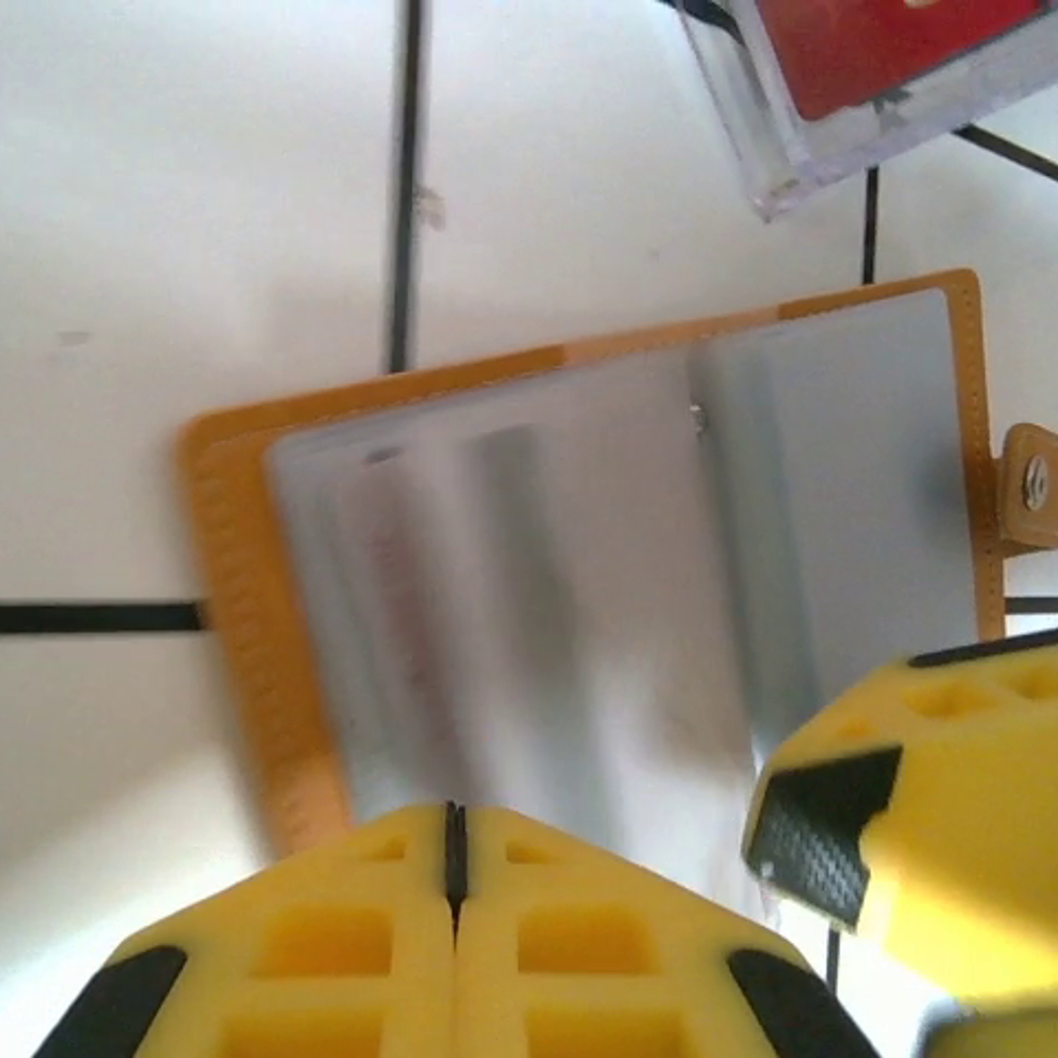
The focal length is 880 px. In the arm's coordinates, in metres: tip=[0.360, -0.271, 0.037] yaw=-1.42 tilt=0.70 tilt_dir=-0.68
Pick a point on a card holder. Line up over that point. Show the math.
Card holder: pixel (624, 530)
Where the gripper would land: (361, 795)
Offset right in the picture ≈ 0.047 m
Offset up in the picture ≈ 0.034 m
Picture right, in the arm's axes = (cos(yaw), sin(yaw)) = (cos(-1.42), sin(-1.42)) = (0.150, -0.989)
Picture up, in the arm's axes = (-sin(yaw), cos(yaw)) = (0.989, 0.150)
Move = offset right × picture right + offset up × picture up = 0.047 × (0.150, -0.989) + 0.034 × (0.989, 0.150) = (0.041, -0.041) m
Goal = tip + move = (0.360, -0.271) + (0.041, -0.041) = (0.401, -0.312) m
Distance to move = √(0.041² + (-0.041)²) = 0.058 m
Lined up before moving (within 0.02 m)? 0.058 ≥ 0.02, so no
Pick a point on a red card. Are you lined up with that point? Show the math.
Red card: pixel (889, 45)
Where the gripper would land: (361, 795)
Offset right in the picture ≈ 0.076 m
Offset up in the picture ≈ 0.107 m
Picture right, in the arm's axes = (cos(yaw), sin(yaw)) = (cos(-1.42), sin(-1.42)) = (0.150, -0.989)
Picture up, in the arm's axes = (-sin(yaw), cos(yaw)) = (0.989, 0.150)
Move = offset right × picture right + offset up × picture up = 0.076 × (0.150, -0.989) + 0.107 × (0.989, 0.150) = (0.117, -0.059) m
Goal = tip + move = (0.360, -0.271) + (0.117, -0.059) = (0.477, -0.330) m
Distance to move = √(0.117² + (-0.059)²) = 0.131 m
Lined up (within 0.02 m)? 0.131 ≥ 0.02, so no
